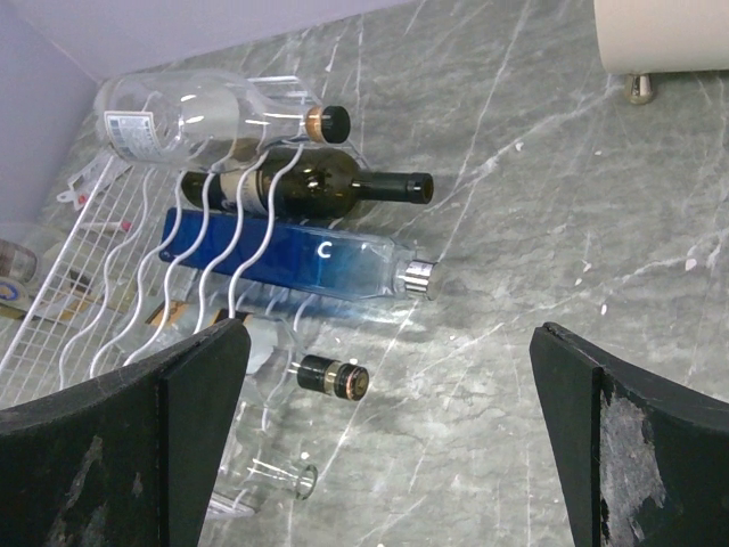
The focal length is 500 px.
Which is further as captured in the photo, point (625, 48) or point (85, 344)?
point (85, 344)

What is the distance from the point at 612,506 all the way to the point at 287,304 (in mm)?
459

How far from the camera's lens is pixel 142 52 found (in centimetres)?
85.5

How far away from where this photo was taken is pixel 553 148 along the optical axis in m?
0.46

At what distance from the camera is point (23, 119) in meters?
0.84

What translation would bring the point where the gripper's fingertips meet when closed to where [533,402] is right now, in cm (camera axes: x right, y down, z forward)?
(12.7, 8.5, 23.3)

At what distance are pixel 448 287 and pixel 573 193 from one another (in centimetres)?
14.4

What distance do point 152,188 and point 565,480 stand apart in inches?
28.44

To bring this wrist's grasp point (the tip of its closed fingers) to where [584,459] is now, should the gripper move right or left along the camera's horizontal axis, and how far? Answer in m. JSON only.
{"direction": "right", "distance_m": 0.040}

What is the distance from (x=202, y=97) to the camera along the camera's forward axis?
0.44 metres

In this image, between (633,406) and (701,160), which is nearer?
(633,406)

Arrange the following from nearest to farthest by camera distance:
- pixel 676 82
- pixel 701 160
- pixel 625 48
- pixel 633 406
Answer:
pixel 633 406 → pixel 625 48 → pixel 701 160 → pixel 676 82

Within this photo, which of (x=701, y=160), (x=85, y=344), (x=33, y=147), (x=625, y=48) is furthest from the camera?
(x=33, y=147)

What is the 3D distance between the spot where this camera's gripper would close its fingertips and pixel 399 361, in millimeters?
307

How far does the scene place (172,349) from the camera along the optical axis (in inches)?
4.75

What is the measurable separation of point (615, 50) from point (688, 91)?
0.375 ft

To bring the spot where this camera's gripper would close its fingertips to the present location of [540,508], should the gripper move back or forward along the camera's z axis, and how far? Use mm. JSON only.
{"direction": "forward", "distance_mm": 202}

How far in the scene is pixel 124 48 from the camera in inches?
33.82

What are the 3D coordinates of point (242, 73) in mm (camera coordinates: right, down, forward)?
(-179, -296, 746)

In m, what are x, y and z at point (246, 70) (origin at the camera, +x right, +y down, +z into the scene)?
(-0.172, -0.300, 0.743)

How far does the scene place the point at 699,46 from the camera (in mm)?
337

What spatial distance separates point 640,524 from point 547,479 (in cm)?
31.4

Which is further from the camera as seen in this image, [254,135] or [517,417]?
[254,135]

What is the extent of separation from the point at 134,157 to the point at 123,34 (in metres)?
0.49

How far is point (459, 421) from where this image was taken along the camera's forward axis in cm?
40.3

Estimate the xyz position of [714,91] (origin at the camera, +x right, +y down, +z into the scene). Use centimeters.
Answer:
(31.4, -16.3, 41.2)

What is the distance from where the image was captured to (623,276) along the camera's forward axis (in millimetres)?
388
